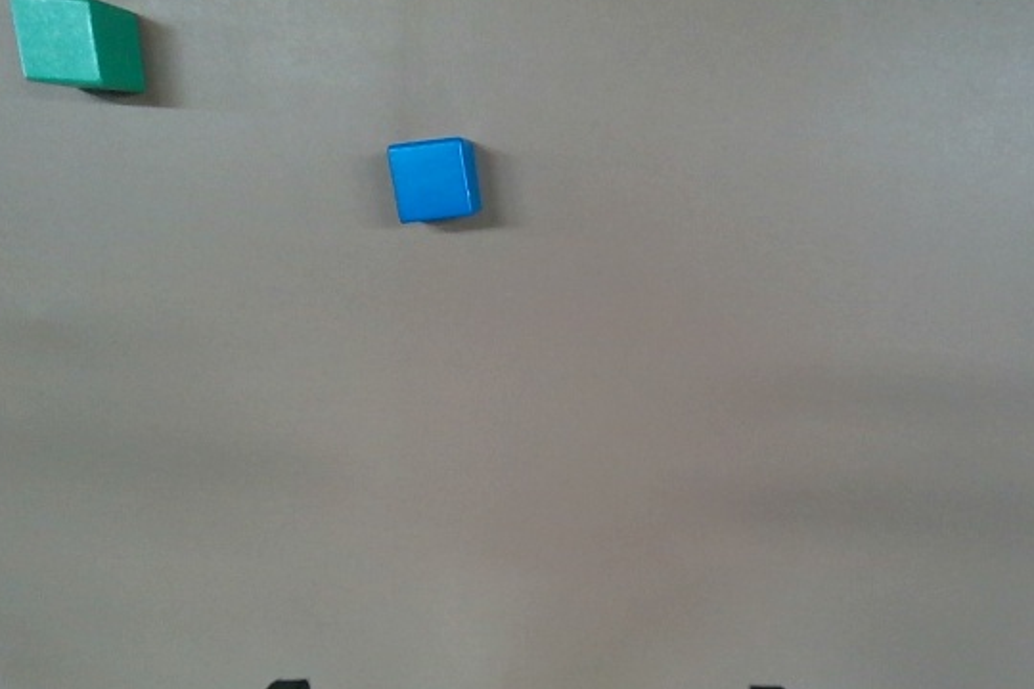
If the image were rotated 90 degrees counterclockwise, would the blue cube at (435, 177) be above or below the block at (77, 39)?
above
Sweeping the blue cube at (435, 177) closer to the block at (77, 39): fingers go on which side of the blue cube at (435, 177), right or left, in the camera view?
right
